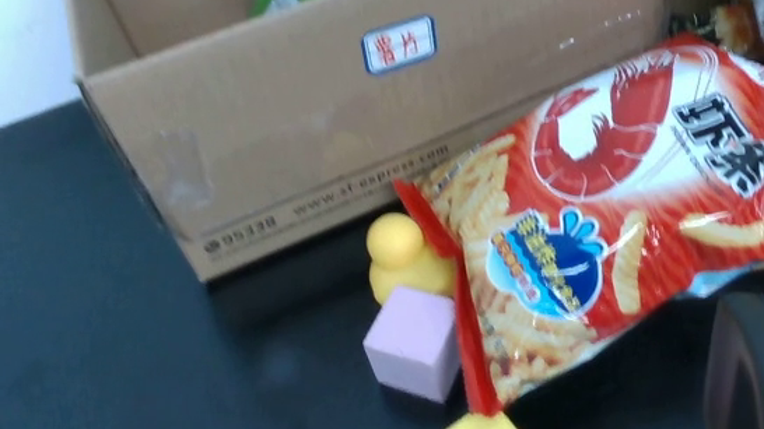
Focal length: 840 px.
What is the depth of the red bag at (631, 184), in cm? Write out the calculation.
Real span ~ 11.4 cm
Edges: (577, 84), (693, 296)
Apparent span = sqrt((693 - 577)**2 + (296 - 84)**2) = 242 px
Distance = focal length * real span / apparent span = 840 * 11.4 / 242 = 39.6 cm
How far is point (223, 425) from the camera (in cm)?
41.7
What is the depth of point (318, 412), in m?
0.41
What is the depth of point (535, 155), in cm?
40.0
